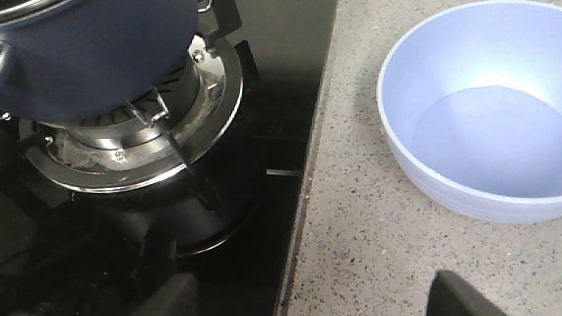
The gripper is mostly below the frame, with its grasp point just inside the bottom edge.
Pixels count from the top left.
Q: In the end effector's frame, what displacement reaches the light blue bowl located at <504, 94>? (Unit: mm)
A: right 134 mm; up 4 mm; forward 241 mm
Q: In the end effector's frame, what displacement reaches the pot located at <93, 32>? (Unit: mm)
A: left 120 mm; up 51 mm; forward 175 mm
